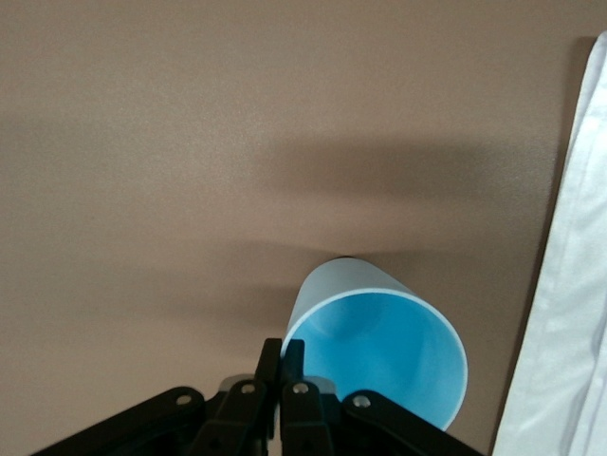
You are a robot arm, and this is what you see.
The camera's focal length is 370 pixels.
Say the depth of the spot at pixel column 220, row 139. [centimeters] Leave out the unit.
21.1
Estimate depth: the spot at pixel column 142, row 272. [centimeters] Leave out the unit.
22.9
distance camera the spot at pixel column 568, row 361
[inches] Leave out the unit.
8.8
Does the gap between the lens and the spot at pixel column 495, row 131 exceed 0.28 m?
Nope.
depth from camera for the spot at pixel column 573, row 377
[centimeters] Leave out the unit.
22.6
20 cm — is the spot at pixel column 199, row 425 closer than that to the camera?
Yep.
